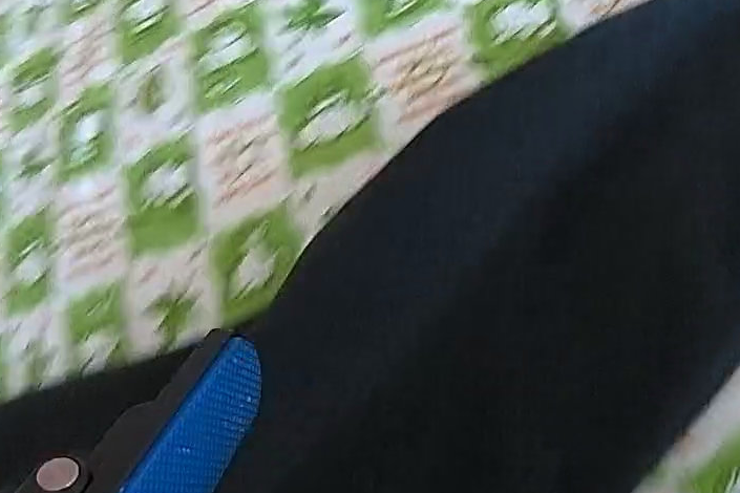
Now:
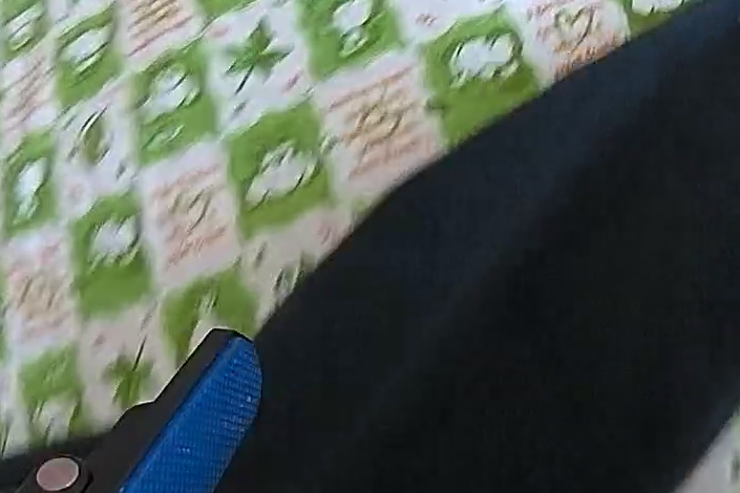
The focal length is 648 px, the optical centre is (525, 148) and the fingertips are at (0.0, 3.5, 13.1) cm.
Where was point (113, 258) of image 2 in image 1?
[164, 200]
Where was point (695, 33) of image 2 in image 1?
out of view
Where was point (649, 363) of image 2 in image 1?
[671, 296]
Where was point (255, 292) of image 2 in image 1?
[302, 227]
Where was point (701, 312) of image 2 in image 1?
[719, 255]
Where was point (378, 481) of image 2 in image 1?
[409, 404]
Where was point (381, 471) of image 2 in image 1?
[413, 394]
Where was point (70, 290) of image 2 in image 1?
[121, 230]
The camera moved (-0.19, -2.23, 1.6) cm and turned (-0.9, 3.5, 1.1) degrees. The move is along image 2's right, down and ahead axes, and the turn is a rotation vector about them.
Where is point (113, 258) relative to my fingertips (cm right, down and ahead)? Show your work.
Same point in image 1: (164, 200)
Lens distortion: too large to triangulate
Depth ~ 21.3 cm
Right of the camera ~ -16.0 cm
Down from the camera ~ 4.3 cm
From the fingertips = (right, down, depth) - fingertips = (-16.0, 4.3, 21.3) - (0.0, 3.5, 13.1) = (-16.0, 0.8, 8.2) cm
Would the fingertips close on that exact spot? no
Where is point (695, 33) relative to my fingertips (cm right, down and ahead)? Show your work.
Same point in image 1: out of view, so can't triangulate
Depth ~ 22.9 cm
Right of the camera ~ 6.2 cm
Down from the camera ~ -4.2 cm
From the fingertips = (right, down, depth) - fingertips = (6.2, -4.2, 22.9) - (0.0, 3.5, 13.1) = (6.2, -7.7, 9.8) cm
Would the fingertips close on that exact spot? no
